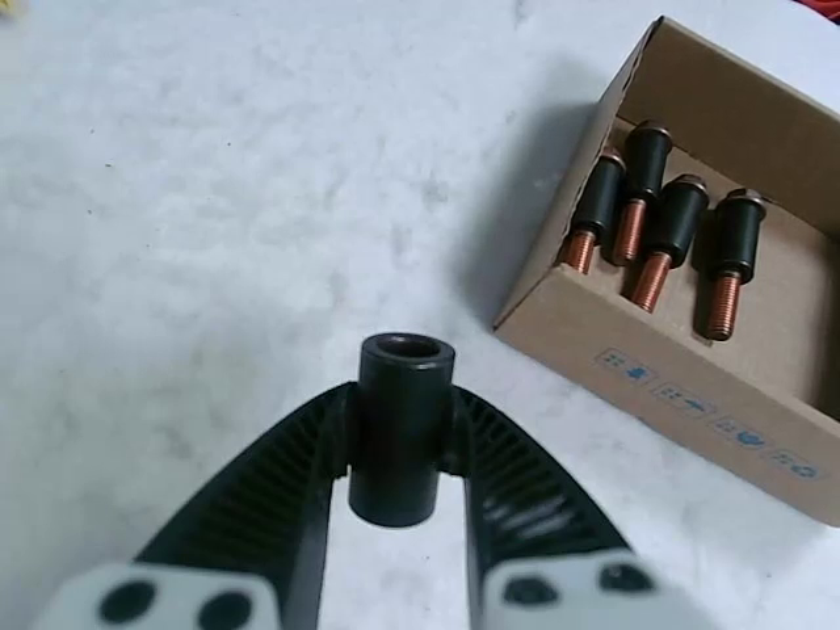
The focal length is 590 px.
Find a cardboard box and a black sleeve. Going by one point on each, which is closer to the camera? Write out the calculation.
Cardboard box: pixel (683, 381), depth ~ 18.4 cm
Black sleeve: pixel (400, 453), depth ~ 12.2 cm
Compare the depths: 12.2 < 18.4
Answer: black sleeve
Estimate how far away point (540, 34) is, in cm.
30.9
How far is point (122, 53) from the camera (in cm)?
25.4
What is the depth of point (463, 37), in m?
0.296
